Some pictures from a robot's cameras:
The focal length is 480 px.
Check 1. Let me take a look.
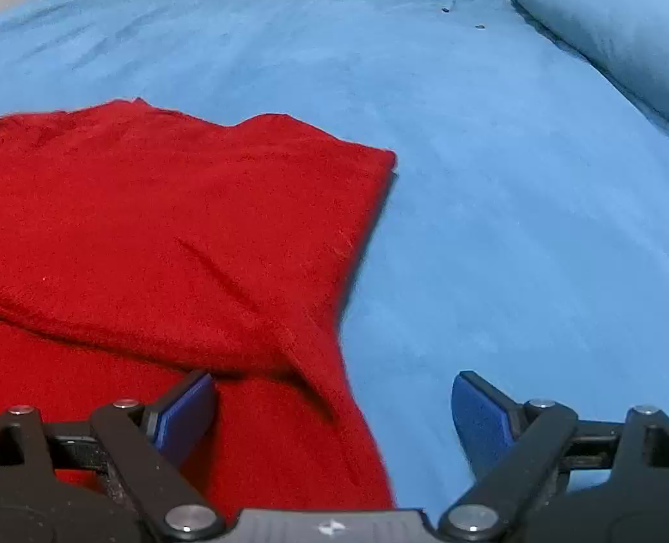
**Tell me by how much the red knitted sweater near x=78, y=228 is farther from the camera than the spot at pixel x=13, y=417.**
The red knitted sweater near x=78, y=228 sits deeper in the scene than the spot at pixel x=13, y=417, by 5.3 inches.

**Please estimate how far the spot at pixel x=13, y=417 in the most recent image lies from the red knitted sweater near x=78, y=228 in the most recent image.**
Measured point to point, the spot at pixel x=13, y=417 in the most recent image and the red knitted sweater near x=78, y=228 in the most recent image are 6.2 inches apart.

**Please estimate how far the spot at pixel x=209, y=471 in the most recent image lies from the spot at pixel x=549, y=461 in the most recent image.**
The 3D distance between the spot at pixel x=209, y=471 in the most recent image and the spot at pixel x=549, y=461 in the most recent image comes to 3.9 inches.

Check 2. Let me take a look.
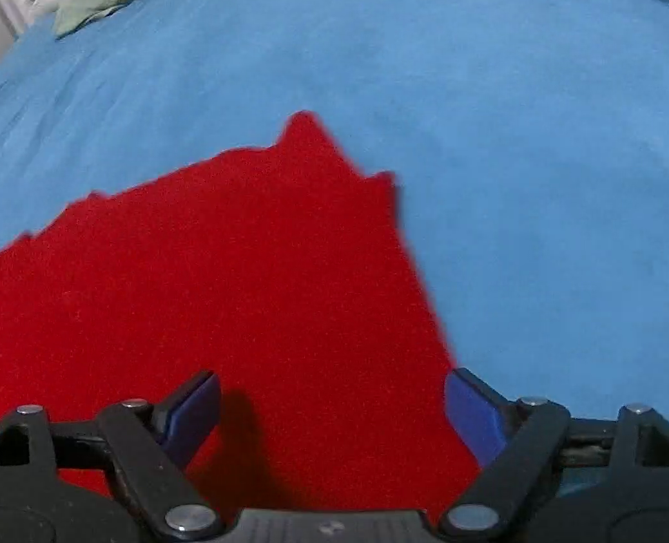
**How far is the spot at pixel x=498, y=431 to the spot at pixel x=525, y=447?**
The 3D distance between the spot at pixel x=498, y=431 and the spot at pixel x=525, y=447 comes to 0.9 inches.

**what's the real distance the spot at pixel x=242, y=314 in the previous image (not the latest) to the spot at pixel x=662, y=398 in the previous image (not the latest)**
As the crow flies, the spot at pixel x=242, y=314 in the previous image (not the latest) to the spot at pixel x=662, y=398 in the previous image (not the latest) is 7.3 inches.

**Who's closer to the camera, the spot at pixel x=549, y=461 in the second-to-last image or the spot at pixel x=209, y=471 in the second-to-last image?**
Weighing the spot at pixel x=549, y=461 in the second-to-last image against the spot at pixel x=209, y=471 in the second-to-last image for camera distance, the nearer is the spot at pixel x=549, y=461 in the second-to-last image.

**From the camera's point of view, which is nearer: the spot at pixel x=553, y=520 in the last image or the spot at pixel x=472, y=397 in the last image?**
Comparing how far the spot at pixel x=553, y=520 in the last image and the spot at pixel x=472, y=397 in the last image are from the camera, the nearer is the spot at pixel x=553, y=520 in the last image.

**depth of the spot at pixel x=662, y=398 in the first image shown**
The estimated depth of the spot at pixel x=662, y=398 in the first image shown from the camera is 6.7 inches.

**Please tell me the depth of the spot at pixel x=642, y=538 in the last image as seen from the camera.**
From where the picture was taken, the spot at pixel x=642, y=538 in the last image is about 1.8 inches away.

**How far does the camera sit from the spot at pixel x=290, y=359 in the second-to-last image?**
The camera is separated from the spot at pixel x=290, y=359 in the second-to-last image by 6.0 inches.

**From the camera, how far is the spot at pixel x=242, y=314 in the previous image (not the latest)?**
By my estimate, the spot at pixel x=242, y=314 in the previous image (not the latest) is 6.7 inches from the camera.

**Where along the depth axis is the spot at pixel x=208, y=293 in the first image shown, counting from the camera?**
The spot at pixel x=208, y=293 in the first image shown has a depth from the camera of 7.4 inches.

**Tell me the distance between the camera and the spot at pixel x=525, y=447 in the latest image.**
The distance from the camera to the spot at pixel x=525, y=447 in the latest image is 3.0 inches.

